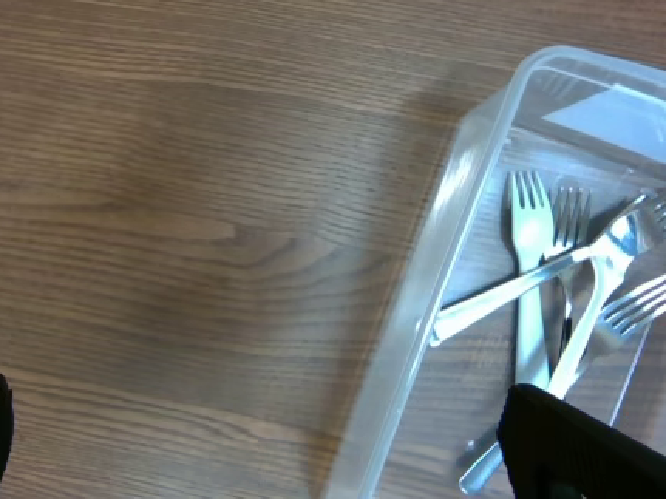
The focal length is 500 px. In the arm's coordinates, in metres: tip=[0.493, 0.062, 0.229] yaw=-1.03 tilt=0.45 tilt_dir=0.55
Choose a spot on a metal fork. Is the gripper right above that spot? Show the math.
Metal fork: pixel (657, 295)
Where the gripper would land: (261, 272)
Gap right in the picture ≈ 0.259 m
Gap up in the picture ≈ -0.013 m
Picture right, in the arm's axes = (cos(yaw), sin(yaw)) = (cos(-1.03), sin(-1.03)) = (0.515, -0.857)
Picture up, in the arm's axes = (-sin(yaw), cos(yaw)) = (0.857, 0.515)
Move = gap right × picture right + gap up × picture up = 0.259 × (0.515, -0.857) + (-0.013) × (0.857, 0.515) = (0.122, -0.229) m
New position = tip + move = (0.493, 0.062) + (0.122, -0.229) = (0.615, -0.167) m
Distance to move = √(0.122² + (-0.229)²) = 0.259 m
Lined up (within 0.02 m)? 0.259 ≥ 0.02, so no
